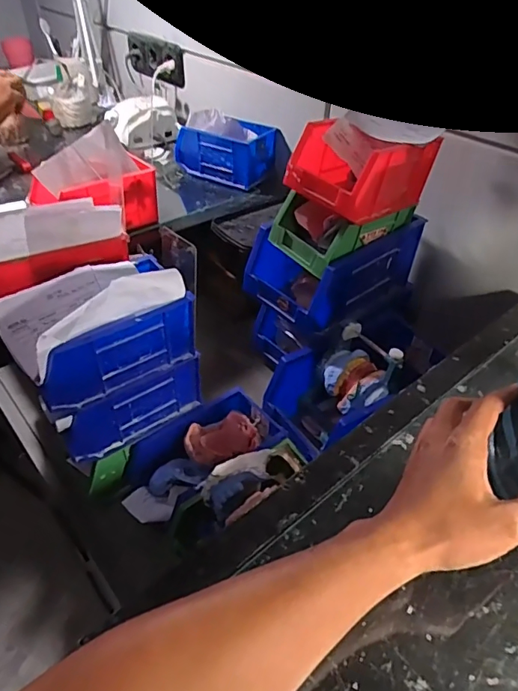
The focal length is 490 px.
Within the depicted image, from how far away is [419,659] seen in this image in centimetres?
32.2

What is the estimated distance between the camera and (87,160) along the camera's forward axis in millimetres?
720

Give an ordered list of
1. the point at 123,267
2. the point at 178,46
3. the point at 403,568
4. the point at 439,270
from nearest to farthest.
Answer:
the point at 403,568 < the point at 123,267 < the point at 439,270 < the point at 178,46

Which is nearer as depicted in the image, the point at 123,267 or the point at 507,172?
the point at 123,267

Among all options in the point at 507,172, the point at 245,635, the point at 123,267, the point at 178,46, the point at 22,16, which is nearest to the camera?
the point at 245,635

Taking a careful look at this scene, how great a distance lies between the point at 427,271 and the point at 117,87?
35.44 inches

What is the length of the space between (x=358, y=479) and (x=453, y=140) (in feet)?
1.562

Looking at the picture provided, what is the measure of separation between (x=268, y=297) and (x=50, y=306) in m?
0.276

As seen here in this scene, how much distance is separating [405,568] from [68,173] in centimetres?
64.2

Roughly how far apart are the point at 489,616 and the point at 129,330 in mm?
377

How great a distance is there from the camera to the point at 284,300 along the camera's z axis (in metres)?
0.644

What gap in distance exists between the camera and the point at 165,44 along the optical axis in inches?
38.83

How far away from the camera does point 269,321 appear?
2.468 ft

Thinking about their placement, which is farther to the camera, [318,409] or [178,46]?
[178,46]

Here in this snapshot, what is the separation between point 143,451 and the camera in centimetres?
57.9

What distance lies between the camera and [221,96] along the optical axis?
1044 millimetres

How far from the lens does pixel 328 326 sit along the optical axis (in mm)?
661

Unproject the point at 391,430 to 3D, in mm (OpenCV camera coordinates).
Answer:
(125, 80, 463)

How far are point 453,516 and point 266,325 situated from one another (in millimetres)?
484

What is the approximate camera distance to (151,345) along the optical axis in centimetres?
51.2

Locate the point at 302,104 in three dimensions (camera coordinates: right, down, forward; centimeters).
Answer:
(9.7, -54.5, 111.1)

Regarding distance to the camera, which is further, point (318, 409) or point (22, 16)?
point (22, 16)

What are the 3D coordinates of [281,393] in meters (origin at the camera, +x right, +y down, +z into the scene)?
(0.030, 0.064, 0.661)
